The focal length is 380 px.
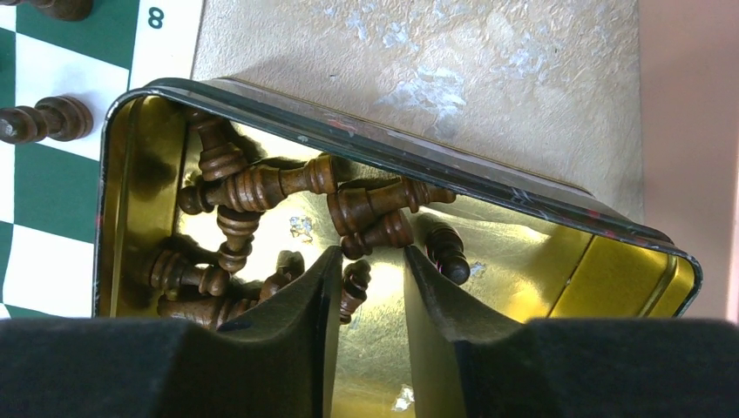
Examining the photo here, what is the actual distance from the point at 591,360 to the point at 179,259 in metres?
0.150

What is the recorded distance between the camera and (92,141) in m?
0.141

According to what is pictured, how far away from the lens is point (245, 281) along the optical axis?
16.3 cm

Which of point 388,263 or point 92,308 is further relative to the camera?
point 388,263

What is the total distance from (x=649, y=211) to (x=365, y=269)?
12.3cm

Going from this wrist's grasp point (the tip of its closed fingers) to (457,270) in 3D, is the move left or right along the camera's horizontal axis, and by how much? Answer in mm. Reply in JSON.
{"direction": "right", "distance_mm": 32}

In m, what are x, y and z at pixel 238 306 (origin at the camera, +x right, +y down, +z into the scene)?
(-0.057, 0.037, 0.155)

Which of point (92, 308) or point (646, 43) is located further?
point (646, 43)

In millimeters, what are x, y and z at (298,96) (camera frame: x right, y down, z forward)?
(-29, -44, 140)

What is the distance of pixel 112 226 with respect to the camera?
10.3cm

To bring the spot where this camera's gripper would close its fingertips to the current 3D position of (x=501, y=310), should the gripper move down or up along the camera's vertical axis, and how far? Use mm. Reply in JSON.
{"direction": "down", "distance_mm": 29}

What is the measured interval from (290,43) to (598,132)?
0.404ft

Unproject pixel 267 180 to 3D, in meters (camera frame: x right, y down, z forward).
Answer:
(-0.039, -0.012, 0.135)

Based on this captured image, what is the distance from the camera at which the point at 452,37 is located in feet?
0.442

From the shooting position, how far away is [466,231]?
0.524 ft

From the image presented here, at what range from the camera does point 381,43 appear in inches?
5.29

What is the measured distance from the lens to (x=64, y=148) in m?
0.141

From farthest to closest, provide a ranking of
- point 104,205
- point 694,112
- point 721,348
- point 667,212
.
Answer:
point 667,212
point 694,112
point 104,205
point 721,348

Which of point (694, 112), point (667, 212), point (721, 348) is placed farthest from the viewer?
point (667, 212)

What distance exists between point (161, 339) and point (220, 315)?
0.130m

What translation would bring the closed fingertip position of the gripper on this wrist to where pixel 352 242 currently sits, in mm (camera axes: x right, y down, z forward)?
(-8, -4, -2)

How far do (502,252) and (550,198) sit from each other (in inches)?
2.25

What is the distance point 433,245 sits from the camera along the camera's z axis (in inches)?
6.07

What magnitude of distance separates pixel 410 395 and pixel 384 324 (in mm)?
46

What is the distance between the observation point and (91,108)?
0.448 feet

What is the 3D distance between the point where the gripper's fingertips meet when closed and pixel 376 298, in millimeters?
30

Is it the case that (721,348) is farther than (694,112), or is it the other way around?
(694,112)
